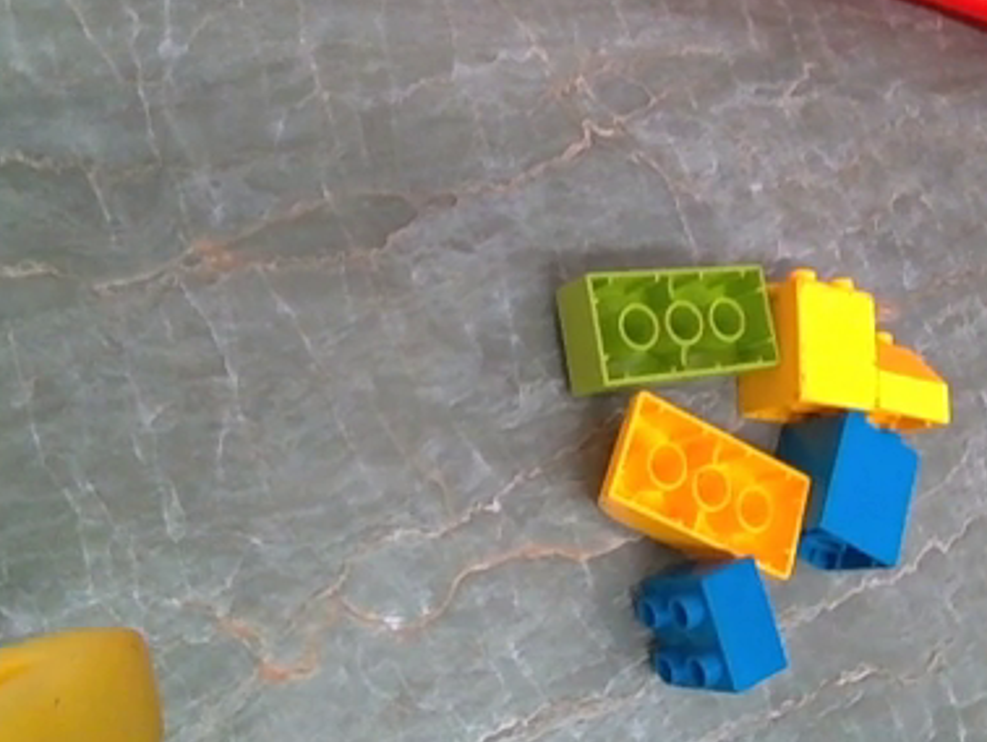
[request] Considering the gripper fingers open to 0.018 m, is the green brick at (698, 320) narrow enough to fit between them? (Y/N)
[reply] N.
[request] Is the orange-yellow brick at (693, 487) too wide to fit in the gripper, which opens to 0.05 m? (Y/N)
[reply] N.
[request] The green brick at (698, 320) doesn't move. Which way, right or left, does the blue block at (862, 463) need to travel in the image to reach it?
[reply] Left.
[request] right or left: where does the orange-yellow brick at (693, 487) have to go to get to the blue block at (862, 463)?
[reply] Right.
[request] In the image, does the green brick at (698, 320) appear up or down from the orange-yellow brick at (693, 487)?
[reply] Up.
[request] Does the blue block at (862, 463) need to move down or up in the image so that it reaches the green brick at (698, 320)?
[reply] Up.
